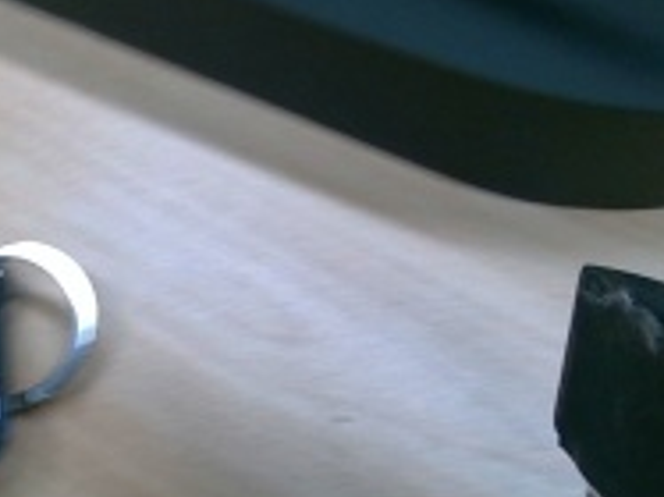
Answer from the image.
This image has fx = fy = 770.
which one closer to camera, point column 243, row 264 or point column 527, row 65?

Going with point column 243, row 264.

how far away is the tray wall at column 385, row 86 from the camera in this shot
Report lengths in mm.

Maybe 148mm.

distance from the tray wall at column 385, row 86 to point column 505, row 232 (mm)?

About 37mm.

